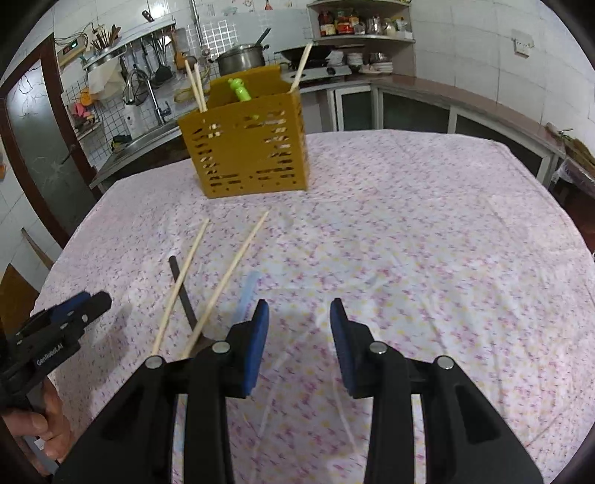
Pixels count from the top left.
range delta the yellow slotted box located at 247,149 minus the translucent blue strip located at 247,294:
6.4 centimetres
the single stick located at 300,67 camera depth:
23.9 centimetres
dist the green handle located at 240,89 to the yellow slotted box located at 247,149:
9.1 centimetres
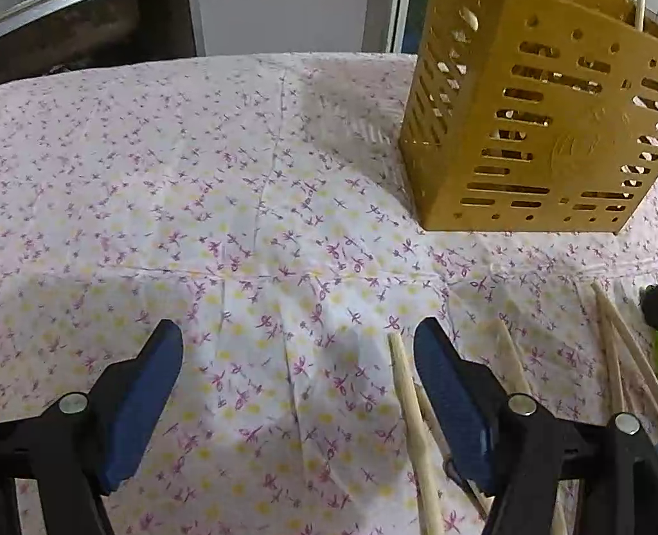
range delta the spot at pixel 299,274 minus the yellow slotted utensil holder located at 541,91:
4.3 centimetres
the spot at pixel 194,191 camera depth:
19.8 centimetres
dist the yellow slotted utensil holder located at 541,91 to the table located at 38,200:
26.5 centimetres
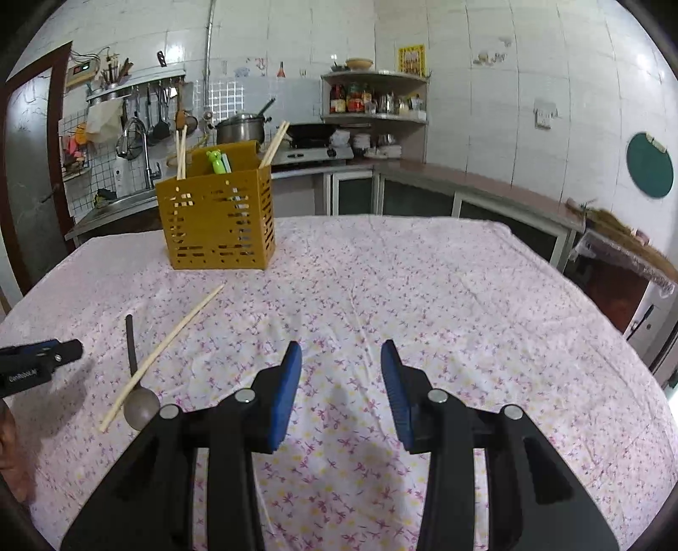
range delta the yellow slotted utensil holder located at 216,223 minus the single wooden chopstick located at 162,347:
10.0 centimetres
the pot located at 242,129 camera depth:
100.5 centimetres
dist the yellow slotted utensil holder located at 216,223 to the dark spoon located at 135,368:
20.2 centimetres
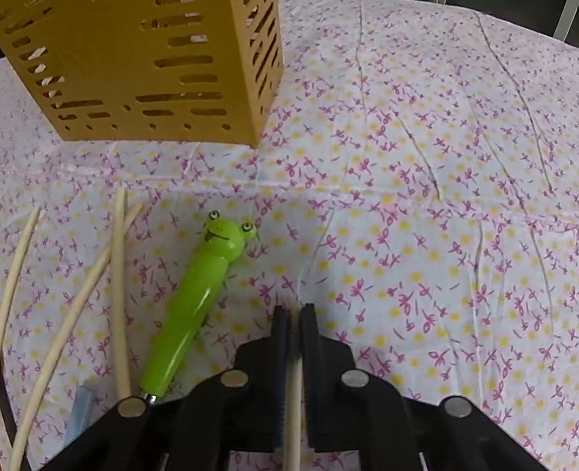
range delta the cloth-covered bench located at 480,142 minus the spot at pixel 144,309:
2.9 centimetres
the green frog pen located at 196,299 camera depth:
12.6 centimetres
dist the green frog pen located at 196,299 to the cloth-covered bench located at 480,142:
16.9 centimetres
